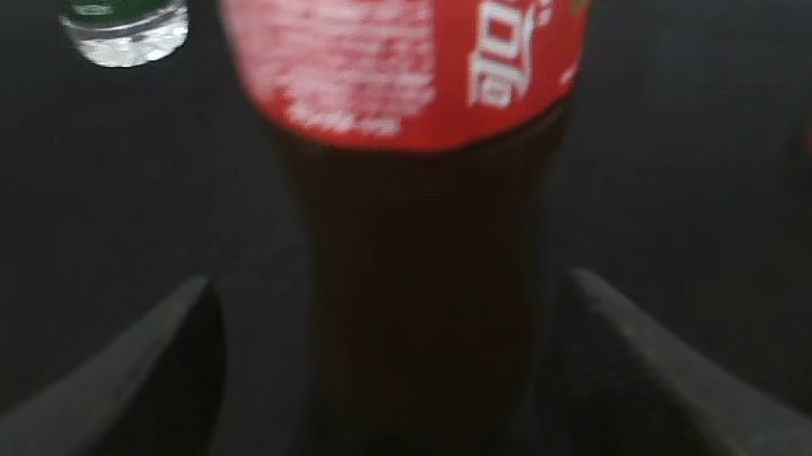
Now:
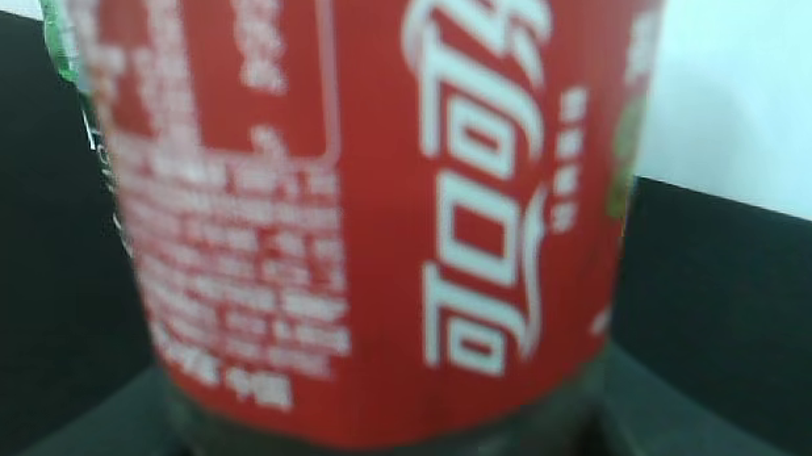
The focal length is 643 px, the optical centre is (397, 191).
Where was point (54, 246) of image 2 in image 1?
[24, 50]
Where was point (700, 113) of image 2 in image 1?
out of view
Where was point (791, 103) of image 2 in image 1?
out of view
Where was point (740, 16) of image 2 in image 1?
out of view
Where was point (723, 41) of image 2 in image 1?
out of view
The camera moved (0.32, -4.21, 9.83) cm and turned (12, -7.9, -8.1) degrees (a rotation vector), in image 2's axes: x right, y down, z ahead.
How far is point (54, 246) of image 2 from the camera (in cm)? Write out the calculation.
Same point in image 1: (24, 50)
Lens distortion: small
Without the rotation = (24, 50) rotated by (-12, 7.9, 8.1) degrees = (155, 151)
Parallax in x = 155 - 54 = 101 px
Pixels from centre = 155 - 397 = -242 px
Depth = (focal length × move right - pixels from centre × move ahead) / parallax = (643 × 0.32 - (-242) × 9.83) / 101 = (205.76 - (-2378.86)) / 101 = 2584.62 / 101 = 25.6 cm
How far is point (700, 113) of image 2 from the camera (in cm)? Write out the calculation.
Same point in image 1: out of view, so can't triangulate
Depth ≈ 27.8 cm
